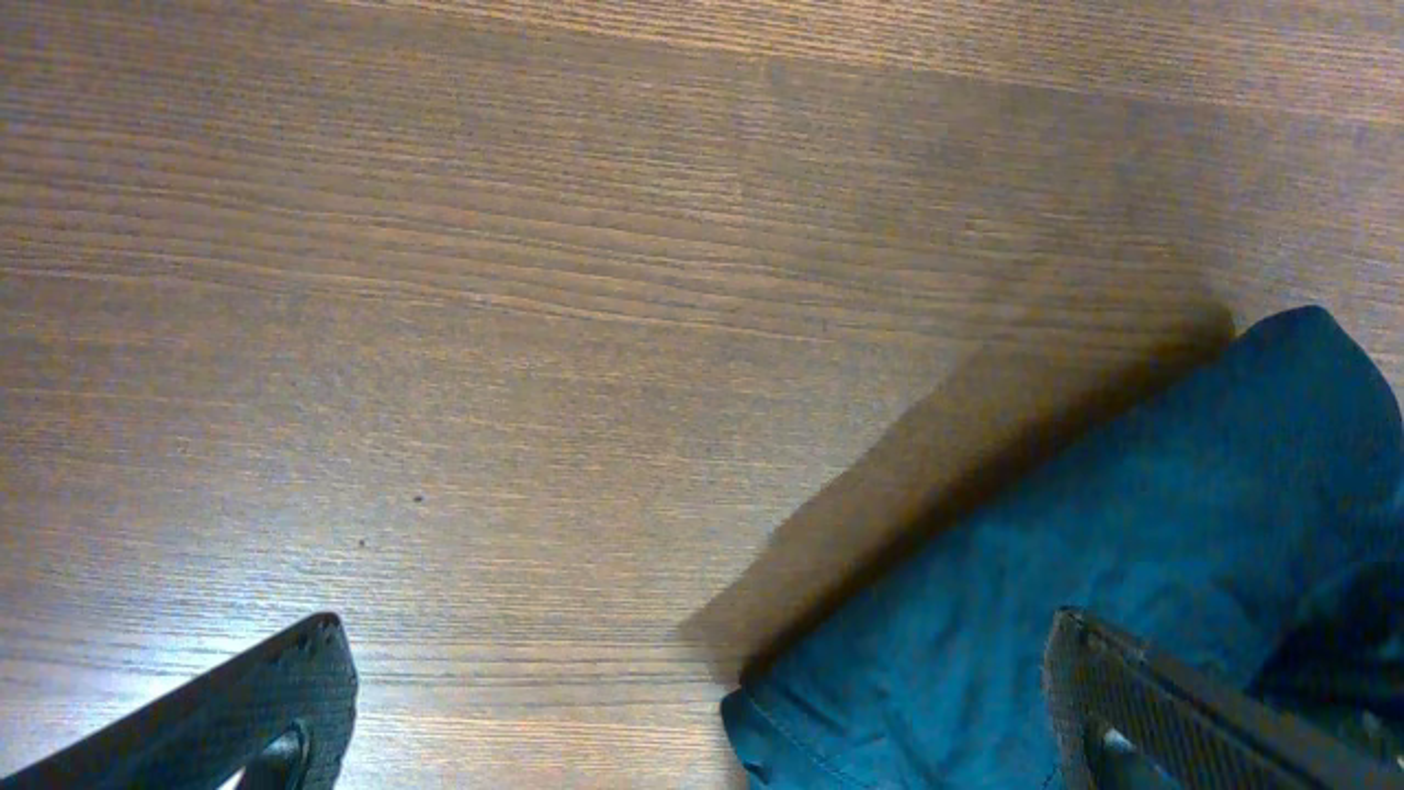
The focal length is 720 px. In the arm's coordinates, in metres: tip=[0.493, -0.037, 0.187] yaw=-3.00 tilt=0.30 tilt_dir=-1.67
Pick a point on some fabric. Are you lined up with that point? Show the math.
Fabric: at (1207, 523)
Where the gripper would land: (668, 402)
Gap right in the image ≈ 0.200 m
Gap up in the image ≈ -0.039 m
Image right, in the arm's axes = (cos(yaw), sin(yaw)) = (cos(-3.00), sin(-3.00)) = (-0.990, -0.141)
Image up, in the arm's axes = (-sin(yaw), cos(yaw)) = (0.141, -0.990)
Move = gap right × image right + gap up × image up = 0.200 × (-0.990, -0.141) + (-0.039) × (0.141, -0.990) = (-0.203, 0.010) m
New position = tip + move = (0.493, -0.037) + (-0.203, 0.010) = (0.290, -0.027) m
Length of the move = √((-0.203)² + 0.010²) = 0.203 m
Lined up (within 0.02 m)? 0.203 ≥ 0.02, so no
